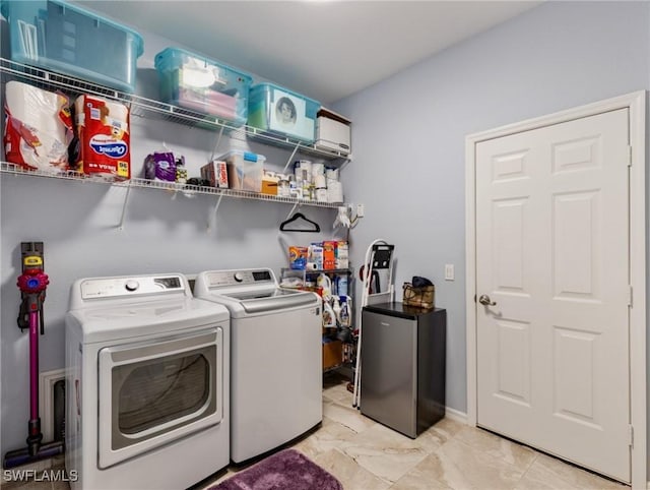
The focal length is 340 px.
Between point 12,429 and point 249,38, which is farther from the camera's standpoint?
point 249,38

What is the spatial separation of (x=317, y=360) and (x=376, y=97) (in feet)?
7.53

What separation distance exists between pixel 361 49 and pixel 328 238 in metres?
1.67

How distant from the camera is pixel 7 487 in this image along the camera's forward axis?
1730 mm

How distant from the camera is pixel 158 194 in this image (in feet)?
7.79

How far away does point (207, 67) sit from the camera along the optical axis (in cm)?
221

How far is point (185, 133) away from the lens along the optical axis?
8.18ft

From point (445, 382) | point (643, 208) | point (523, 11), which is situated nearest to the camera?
point (643, 208)

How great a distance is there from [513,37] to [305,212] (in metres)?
2.03

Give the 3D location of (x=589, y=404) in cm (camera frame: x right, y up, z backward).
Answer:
(149, -89, -192)

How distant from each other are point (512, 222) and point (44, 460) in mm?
3101

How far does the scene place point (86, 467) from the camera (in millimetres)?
1445

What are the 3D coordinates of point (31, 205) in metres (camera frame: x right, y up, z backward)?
(-1.64, 0.22, -1.92)

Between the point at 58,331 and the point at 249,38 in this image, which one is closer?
the point at 58,331

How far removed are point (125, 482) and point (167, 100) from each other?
2.13m

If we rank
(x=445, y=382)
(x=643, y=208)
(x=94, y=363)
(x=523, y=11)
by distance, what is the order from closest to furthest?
(x=94, y=363)
(x=643, y=208)
(x=523, y=11)
(x=445, y=382)

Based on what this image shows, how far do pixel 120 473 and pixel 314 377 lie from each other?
1131 mm

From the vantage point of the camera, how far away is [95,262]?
6.95 feet

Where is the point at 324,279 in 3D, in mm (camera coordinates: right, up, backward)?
(-4, -301, -3021)

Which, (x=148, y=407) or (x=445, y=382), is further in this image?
(x=445, y=382)

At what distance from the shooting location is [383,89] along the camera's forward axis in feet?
9.87

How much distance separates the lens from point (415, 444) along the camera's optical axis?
2.18 metres

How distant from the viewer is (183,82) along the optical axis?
2131mm
